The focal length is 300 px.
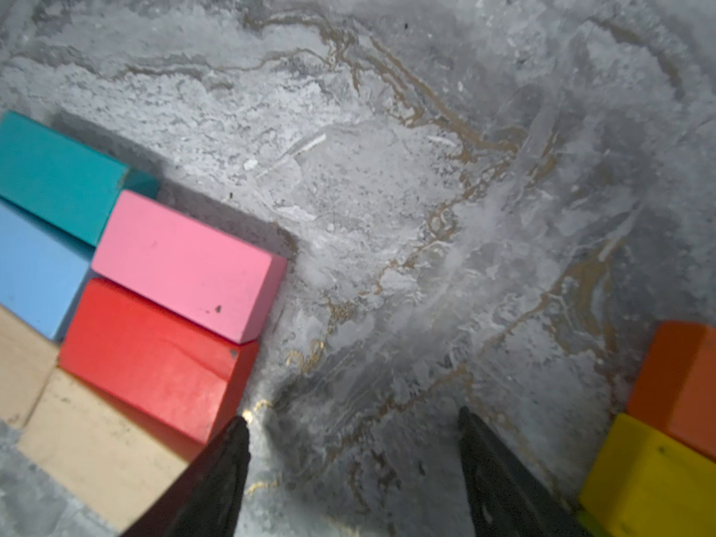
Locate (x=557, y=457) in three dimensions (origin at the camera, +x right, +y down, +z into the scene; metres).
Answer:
(0.062, 0.055, 0.095)

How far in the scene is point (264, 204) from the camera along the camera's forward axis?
0.362 ft

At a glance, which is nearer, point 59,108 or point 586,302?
point 586,302

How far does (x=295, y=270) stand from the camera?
0.108 metres

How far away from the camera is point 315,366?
0.342 ft

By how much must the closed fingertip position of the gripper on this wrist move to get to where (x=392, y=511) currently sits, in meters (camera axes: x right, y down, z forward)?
(0.011, 0.024, 0.002)

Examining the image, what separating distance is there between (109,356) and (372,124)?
11.5cm

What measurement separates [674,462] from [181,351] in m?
0.139

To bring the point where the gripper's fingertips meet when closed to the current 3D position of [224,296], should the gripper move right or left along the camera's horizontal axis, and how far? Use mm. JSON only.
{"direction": "left", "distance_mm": 42}

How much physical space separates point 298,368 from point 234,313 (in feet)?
0.094

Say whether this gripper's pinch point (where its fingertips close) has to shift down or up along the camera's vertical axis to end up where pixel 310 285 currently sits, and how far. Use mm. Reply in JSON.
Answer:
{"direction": "up", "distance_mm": 43}

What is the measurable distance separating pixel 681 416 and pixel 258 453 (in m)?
0.123

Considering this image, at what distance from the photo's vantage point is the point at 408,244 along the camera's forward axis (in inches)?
4.11

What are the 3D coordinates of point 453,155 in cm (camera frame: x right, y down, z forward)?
(3.4, -3.7, 10.5)

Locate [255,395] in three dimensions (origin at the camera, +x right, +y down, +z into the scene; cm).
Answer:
(-3.6, 4.1, 10.6)

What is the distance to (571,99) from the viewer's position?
10.3cm

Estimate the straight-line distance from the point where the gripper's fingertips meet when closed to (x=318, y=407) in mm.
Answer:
16

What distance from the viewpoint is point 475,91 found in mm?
106

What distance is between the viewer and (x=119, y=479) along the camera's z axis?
0.093 m

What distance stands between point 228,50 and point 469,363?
0.463 ft

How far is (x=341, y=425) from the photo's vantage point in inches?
4.02

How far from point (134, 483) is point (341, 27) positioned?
161 millimetres

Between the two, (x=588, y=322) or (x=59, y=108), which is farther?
(x=59, y=108)

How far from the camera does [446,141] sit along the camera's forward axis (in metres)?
0.106
